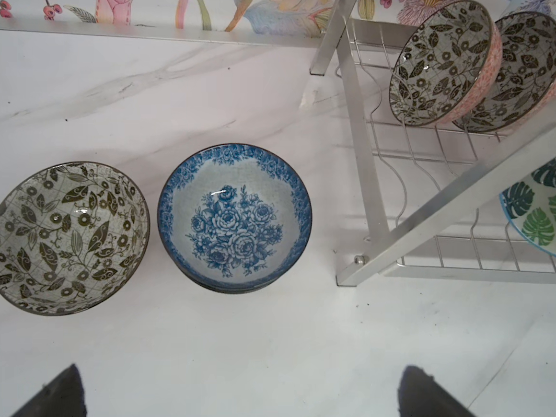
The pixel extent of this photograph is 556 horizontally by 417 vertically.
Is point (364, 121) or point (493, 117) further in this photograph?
point (493, 117)

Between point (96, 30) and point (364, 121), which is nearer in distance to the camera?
point (364, 121)

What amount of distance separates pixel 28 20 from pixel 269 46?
0.319 metres

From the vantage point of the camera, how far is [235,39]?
0.453 meters

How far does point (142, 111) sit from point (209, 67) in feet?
0.340

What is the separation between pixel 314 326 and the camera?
0.298 metres

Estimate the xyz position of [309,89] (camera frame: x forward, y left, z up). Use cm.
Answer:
(41.9, -3.8, 14.3)

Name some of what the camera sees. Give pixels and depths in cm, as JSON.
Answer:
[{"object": "blue-and-white bowl", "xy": [233, 217], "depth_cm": 29.2}]

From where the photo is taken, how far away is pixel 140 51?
384 mm

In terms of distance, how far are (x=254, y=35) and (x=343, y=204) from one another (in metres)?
0.275

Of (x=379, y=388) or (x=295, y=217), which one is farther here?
(x=379, y=388)

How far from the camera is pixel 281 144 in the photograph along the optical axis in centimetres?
37.4

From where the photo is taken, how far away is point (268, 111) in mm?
390

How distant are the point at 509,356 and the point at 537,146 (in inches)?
10.36

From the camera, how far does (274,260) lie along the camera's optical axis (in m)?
0.259

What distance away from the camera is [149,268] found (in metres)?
0.285

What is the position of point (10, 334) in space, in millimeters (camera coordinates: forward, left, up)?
(239, 216, -95)

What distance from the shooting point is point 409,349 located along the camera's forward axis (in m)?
0.310
